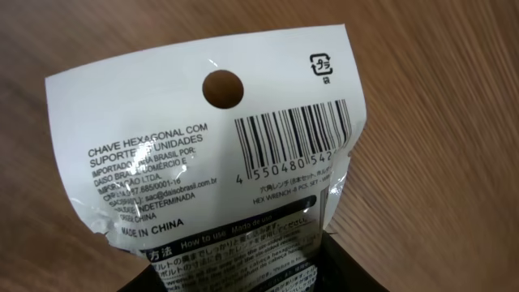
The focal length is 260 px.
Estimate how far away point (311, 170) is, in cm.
6.8
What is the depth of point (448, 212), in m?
0.141
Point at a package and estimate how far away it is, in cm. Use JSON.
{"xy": [204, 182], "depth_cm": 6.0}
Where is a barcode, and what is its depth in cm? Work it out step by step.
Location: (287, 135)
Endpoints: (289, 109), (301, 158)
Size in pixels = √((301 − 289)² + (158 − 109)²) = 50 px
Actual size ≈ 1.3 cm
Distance = focal length × actual size / size in pixels = 260 × 1.3 / 50 = 6.8 cm
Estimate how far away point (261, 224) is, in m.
0.066
